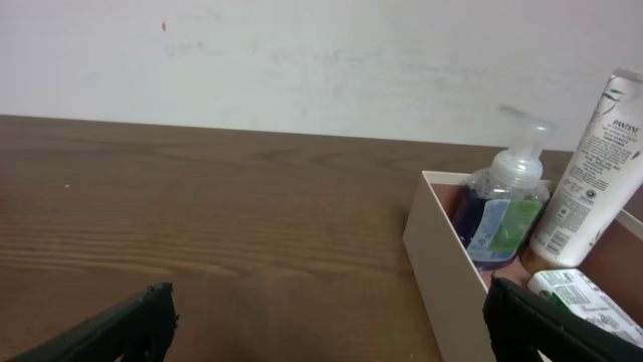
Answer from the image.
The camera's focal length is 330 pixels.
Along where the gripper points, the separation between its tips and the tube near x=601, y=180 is 18.4 centimetres.
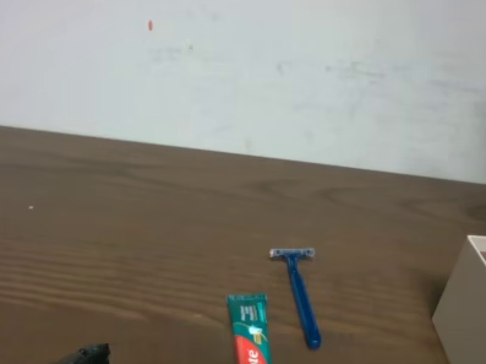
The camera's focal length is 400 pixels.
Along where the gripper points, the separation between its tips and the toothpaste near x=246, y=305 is 19.1 centimetres.
